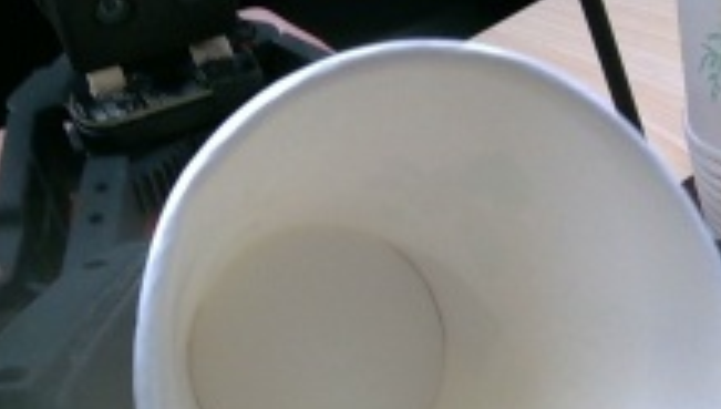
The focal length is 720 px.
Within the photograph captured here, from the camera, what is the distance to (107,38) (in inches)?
6.96

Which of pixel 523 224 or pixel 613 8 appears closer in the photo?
pixel 523 224

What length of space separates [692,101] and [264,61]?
0.408 feet

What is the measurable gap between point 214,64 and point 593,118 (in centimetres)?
12.9

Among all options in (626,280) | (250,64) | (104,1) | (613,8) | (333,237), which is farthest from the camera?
(613,8)

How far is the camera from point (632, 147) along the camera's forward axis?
8.0 centimetres

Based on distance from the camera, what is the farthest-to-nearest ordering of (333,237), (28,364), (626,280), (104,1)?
(104,1)
(333,237)
(626,280)
(28,364)

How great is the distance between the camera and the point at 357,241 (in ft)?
0.360

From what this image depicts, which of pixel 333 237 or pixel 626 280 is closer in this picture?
pixel 626 280

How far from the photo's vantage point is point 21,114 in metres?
0.179

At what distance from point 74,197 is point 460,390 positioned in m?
0.111

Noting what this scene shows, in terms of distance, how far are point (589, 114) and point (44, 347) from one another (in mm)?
61

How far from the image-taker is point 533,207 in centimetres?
9.2

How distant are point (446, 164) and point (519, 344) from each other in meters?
0.030

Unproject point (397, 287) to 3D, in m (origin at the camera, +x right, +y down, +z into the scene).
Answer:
(0.006, 0.013, 0.112)

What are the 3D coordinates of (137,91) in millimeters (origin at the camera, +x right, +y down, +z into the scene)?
(-55, -28, 182)

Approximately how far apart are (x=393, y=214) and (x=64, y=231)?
0.100 metres

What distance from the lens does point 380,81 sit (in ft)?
0.254

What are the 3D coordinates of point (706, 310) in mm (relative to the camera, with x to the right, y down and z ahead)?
(39, 12, 80)

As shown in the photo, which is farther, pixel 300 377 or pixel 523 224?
pixel 300 377

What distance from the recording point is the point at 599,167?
0.272 ft

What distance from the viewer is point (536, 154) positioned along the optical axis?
8.6 cm

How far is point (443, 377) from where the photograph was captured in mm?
119
